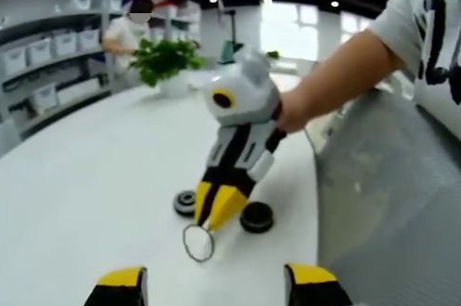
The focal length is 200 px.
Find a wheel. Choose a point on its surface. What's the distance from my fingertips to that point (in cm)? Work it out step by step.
Where the fingertips would meet: at (217, 268), depth ~ 11.6 cm
Wheel: at (258, 214), depth ~ 23.7 cm
Ahead = object depth - fingertip depth = 23.7 - 11.6 = 12.1 cm
Right of the fingertips ~ 5.3 cm
Down from the fingertips ~ -1.1 cm
Distance = sqrt(ahead**2 + right**2 + down**2) = sqrt(12.1**2 + 5.3**2 + (-1.1)**2) = 13.3 cm
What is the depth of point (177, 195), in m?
0.273
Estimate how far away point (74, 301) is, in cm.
15.2
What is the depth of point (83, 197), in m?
0.306
